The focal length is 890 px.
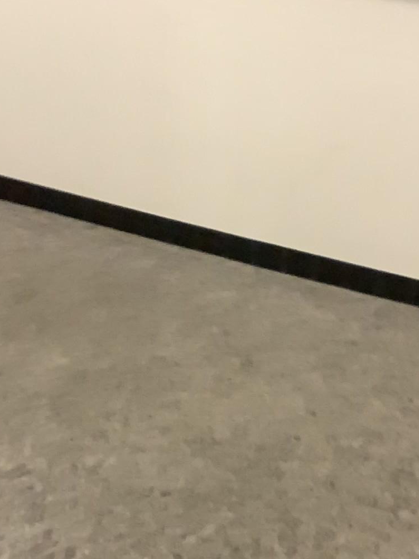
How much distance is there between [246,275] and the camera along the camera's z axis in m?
2.80

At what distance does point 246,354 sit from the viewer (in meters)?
2.52

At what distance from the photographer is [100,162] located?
9.18ft

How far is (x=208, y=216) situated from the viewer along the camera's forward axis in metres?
2.74

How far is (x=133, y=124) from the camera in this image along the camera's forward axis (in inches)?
105

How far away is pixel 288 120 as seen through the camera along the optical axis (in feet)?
8.04

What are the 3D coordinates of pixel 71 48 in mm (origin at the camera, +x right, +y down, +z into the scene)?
(-391, -647, 2605)

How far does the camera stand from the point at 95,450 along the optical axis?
87.7 inches

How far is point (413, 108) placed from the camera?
7.50 ft

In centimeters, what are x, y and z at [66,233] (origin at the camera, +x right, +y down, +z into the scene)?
(-47, -15, 296)

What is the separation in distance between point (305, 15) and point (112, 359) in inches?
40.8

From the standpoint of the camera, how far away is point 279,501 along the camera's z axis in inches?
82.4

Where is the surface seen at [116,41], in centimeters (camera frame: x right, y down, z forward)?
(-25, -65, 253)
